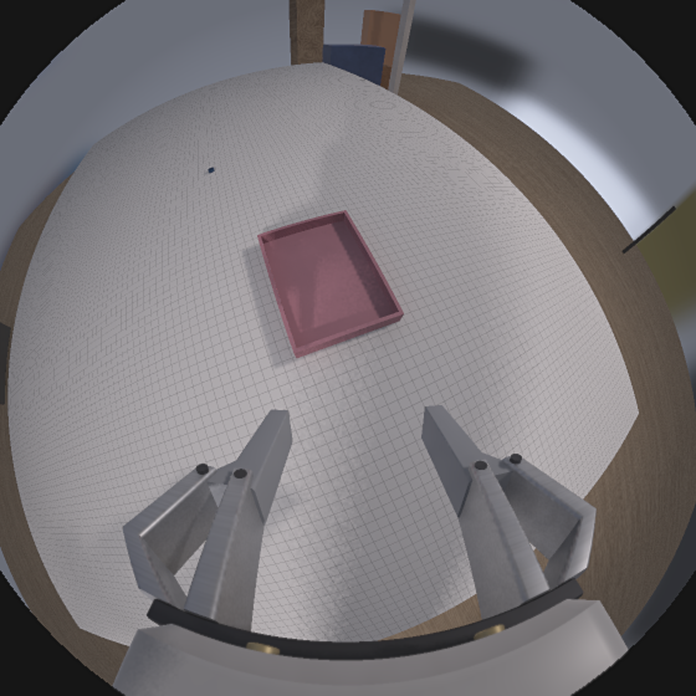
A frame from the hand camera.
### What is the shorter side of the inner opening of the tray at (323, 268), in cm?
About 9 cm

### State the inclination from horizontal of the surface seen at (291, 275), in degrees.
About 0°

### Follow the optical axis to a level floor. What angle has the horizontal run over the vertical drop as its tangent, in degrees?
About 18°

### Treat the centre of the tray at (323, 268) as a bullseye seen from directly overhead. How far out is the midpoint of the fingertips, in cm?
About 14 cm

